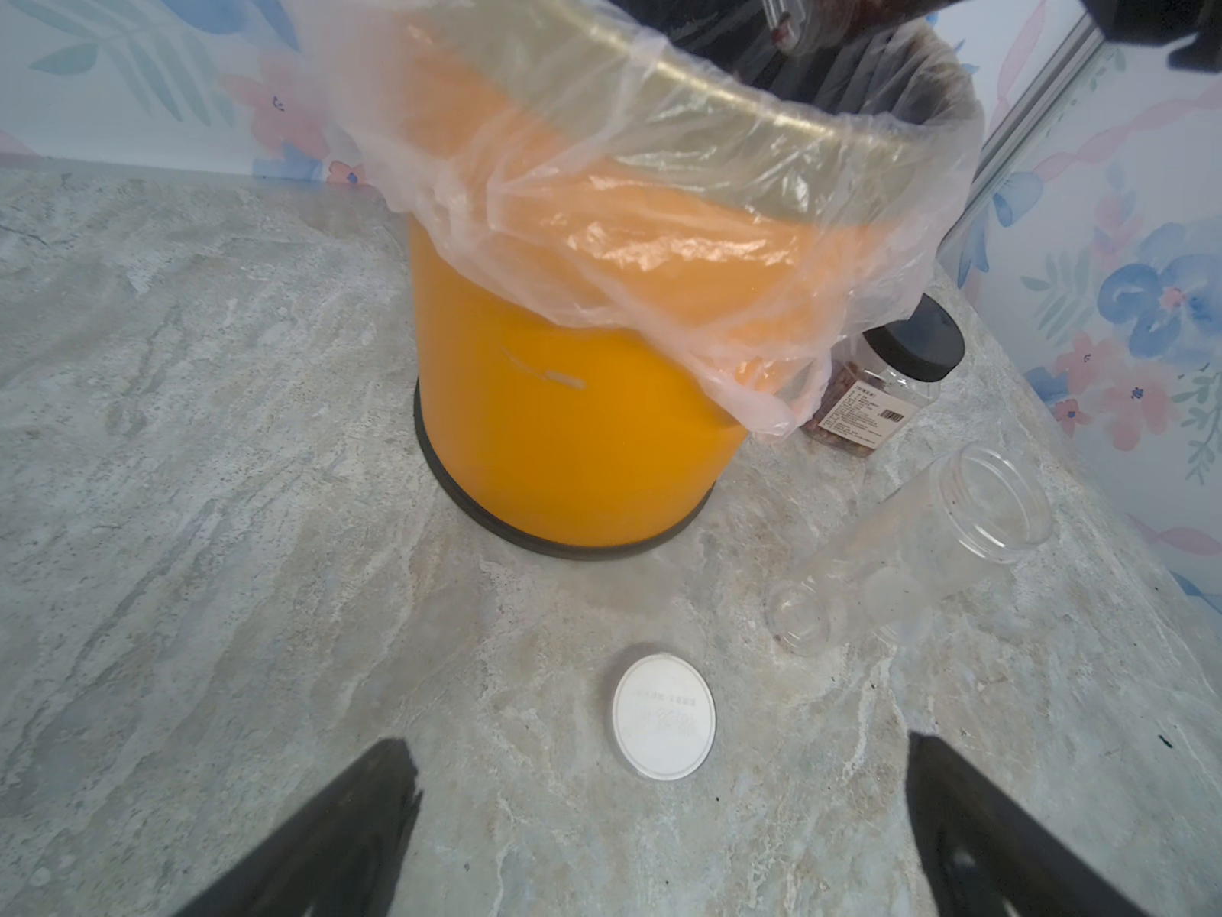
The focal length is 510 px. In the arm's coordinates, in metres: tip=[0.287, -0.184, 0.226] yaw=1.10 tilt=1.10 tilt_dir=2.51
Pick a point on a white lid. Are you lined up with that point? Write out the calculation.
White lid: at (663, 715)
Where the gripper would land if it went straight down: (532, 815)
Gap right in the image ≈ 0.065 m
Gap up in the image ≈ 0.046 m
Image right, in the arm's axes = (cos(yaw), sin(yaw)) = (cos(1.10), sin(1.10)) = (0.454, 0.891)
Image up, in the arm's axes = (-sin(yaw), cos(yaw)) = (-0.891, 0.454)
Move = gap right × image right + gap up × image up = 0.065 × (0.454, 0.891) + 0.046 × (-0.891, 0.454) = (-0.011, 0.079) m
New position = tip + move = (0.287, -0.184) + (-0.011, 0.079) = (0.276, -0.105) m
Distance to move = √((-0.011)² + 0.079²) = 0.080 m
Lined up (within 0.02 m)? 0.080 ≥ 0.02, so no
